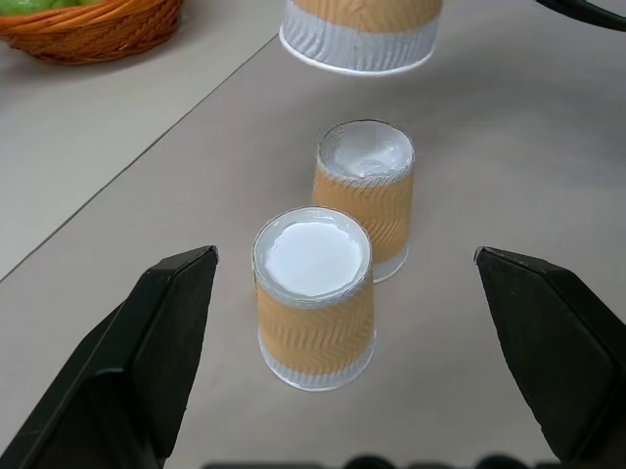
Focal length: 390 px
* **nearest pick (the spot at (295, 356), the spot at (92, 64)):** the spot at (295, 356)
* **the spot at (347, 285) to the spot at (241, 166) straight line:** 7.7 in
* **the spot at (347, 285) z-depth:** 6.3 in
